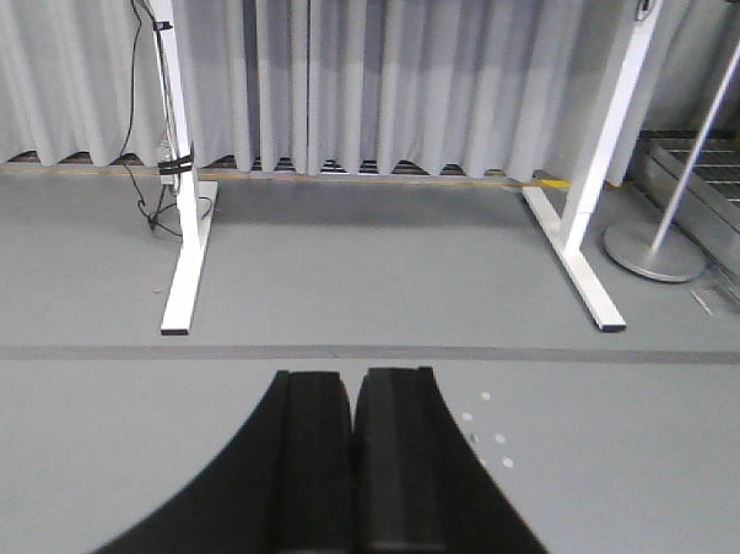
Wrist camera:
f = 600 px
1. Could you tell me how far apart the grey floor near (x=367, y=284) and the surface at (x=277, y=499) really are? No need to be exact.
I'd say 1.5 metres.
2. Work out how far the surface at (x=443, y=194) is from the surface at (x=462, y=231). No need to be exact.
I'd say 0.2 metres.
